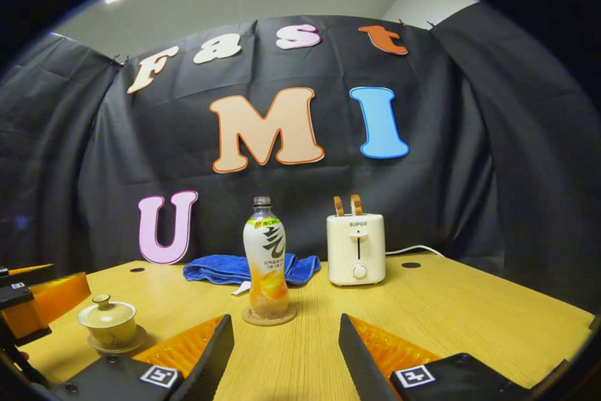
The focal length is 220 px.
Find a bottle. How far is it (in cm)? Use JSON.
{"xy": [262, 233], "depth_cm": 31.6}
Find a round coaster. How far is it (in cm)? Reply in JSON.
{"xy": [262, 321], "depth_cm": 32.4}
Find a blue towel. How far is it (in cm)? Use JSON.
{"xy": [222, 268], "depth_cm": 57.3}
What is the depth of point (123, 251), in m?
0.826
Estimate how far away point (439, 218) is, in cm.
63.5
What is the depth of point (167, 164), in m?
0.756
